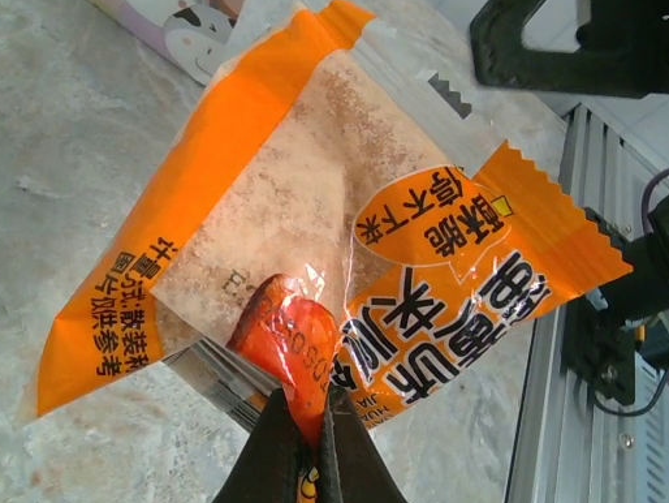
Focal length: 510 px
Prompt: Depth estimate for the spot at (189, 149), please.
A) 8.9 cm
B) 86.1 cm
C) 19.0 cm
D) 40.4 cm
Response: A) 8.9 cm

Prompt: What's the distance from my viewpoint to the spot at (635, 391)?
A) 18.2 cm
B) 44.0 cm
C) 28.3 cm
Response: B) 44.0 cm

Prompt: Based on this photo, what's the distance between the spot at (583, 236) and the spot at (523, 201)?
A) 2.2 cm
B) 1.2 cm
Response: B) 1.2 cm

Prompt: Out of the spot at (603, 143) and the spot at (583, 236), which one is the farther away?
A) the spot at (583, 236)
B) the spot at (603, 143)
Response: B) the spot at (603, 143)

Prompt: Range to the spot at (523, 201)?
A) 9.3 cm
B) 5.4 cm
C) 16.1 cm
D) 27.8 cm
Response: A) 9.3 cm

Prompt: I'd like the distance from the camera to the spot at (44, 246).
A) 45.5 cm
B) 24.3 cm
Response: B) 24.3 cm

